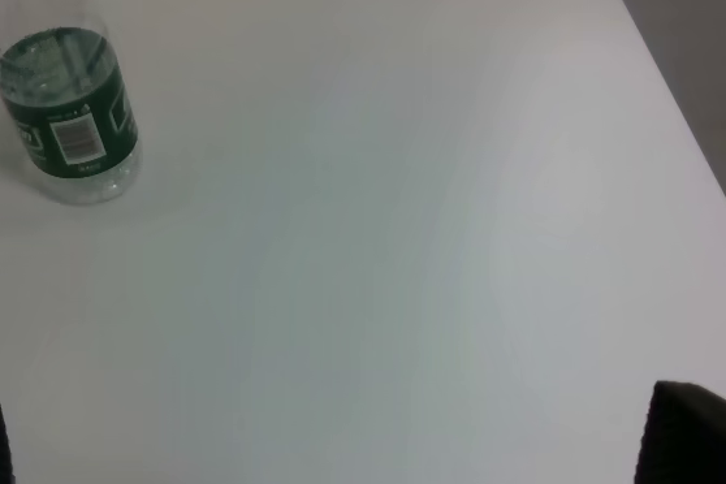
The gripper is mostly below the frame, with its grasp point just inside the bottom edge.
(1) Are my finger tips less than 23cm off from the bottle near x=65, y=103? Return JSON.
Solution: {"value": false}
